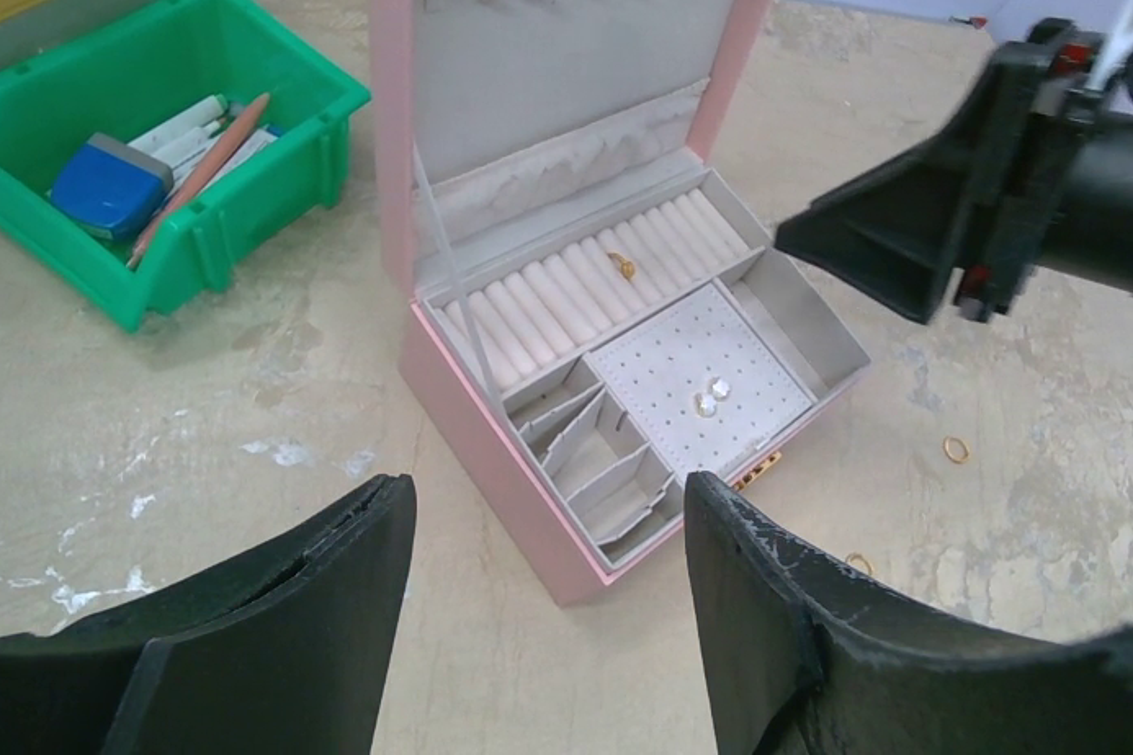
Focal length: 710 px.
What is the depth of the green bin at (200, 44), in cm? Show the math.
Actual size ≈ 18.4 cm
Edges: (57, 271), (264, 12)
Size in the image = √((264 - 57)² + (271 - 12)²) = 332 px
Distance from the camera = focal length · actual size / size in the image = 710 · 18.4 / 332 = 39.3 cm
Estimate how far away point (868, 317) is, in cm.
56.9
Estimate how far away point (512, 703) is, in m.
0.36
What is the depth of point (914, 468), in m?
0.52
